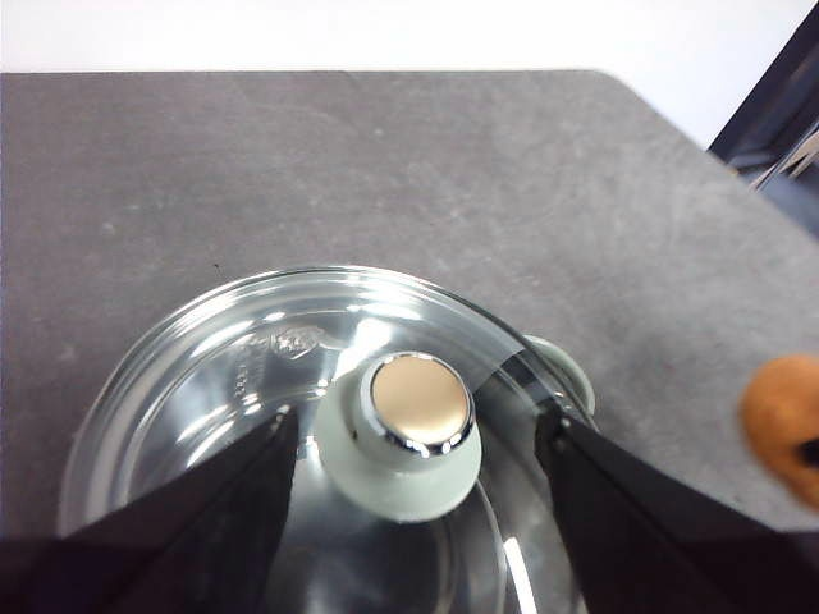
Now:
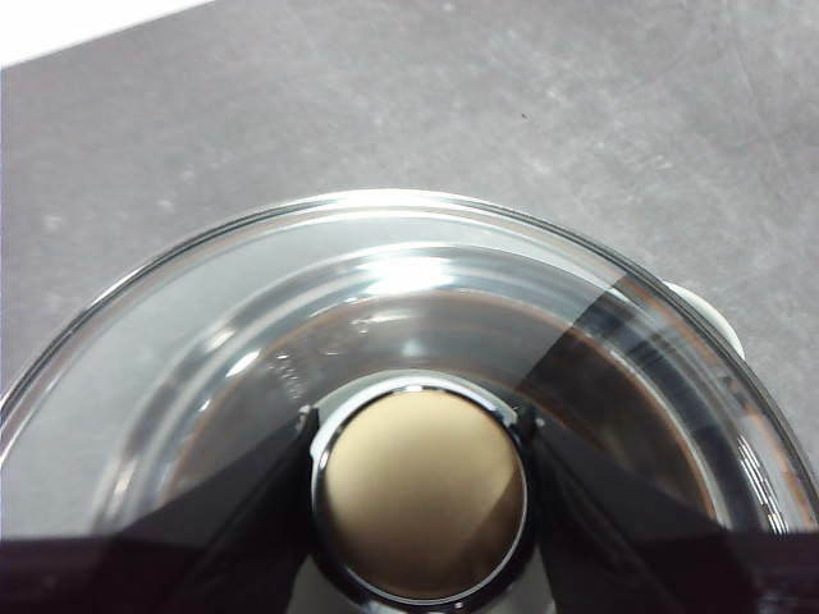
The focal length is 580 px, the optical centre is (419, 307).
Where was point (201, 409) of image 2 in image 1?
[238, 336]
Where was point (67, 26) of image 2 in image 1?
[35, 56]
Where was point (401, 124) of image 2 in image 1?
[332, 208]
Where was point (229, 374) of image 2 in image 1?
[262, 315]
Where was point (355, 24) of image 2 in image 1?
[300, 125]
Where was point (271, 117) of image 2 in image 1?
[219, 177]
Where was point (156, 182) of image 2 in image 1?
[101, 206]
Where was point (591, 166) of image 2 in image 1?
[481, 272]
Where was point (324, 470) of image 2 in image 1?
moved
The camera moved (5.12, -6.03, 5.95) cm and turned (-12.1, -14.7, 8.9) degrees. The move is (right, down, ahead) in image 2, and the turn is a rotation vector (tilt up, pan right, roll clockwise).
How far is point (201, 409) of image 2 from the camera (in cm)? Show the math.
In image 1: (238, 336)
Lens distortion: small
Without the rotation = (238, 336) rotated by (12.1, 14.7, -8.9) degrees = (388, 229)
Disparity in x = 388 − 201 = 187 px
Pixels from centre = 388 − 419 = -31 px
Depth = (focal length × move right − pixels from centre × move ahead) / disparity = (580 × 5.12 − (-31) × 5.95) / 187 = (2969.6 − (-184.45)) / 187 = 3154.05 / 187 = 16.9 cm
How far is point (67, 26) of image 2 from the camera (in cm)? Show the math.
In image 1: (35, 56)
Lens distortion: small
Without the rotation = (35, 56) rotated by (12.1, 14.7, -8.9) degrees = (154, -6)
Disparity in x = 154 − 67 = 87 px
Pixels from centre = 154 − 419 = -265 px
Depth = (focal length × move right − pixels from centre × move ahead) / disparity = (580 × 5.12 − (-265) × 5.95) / 87 = (2969.6 − (-1576.75)) / 87 = 4546.35 / 87 = 52.3 cm
